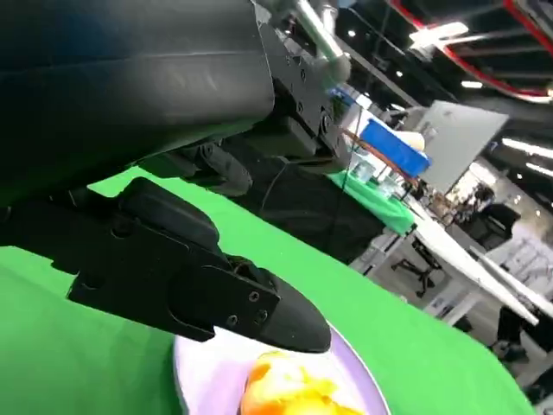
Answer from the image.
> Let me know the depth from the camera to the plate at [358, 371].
0.320 meters.
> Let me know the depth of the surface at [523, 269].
5.558 meters.
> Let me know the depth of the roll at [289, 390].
0.223 meters.
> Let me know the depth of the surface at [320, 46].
1.502 meters.
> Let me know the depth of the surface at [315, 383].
0.250 meters.
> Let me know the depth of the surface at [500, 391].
0.549 meters.
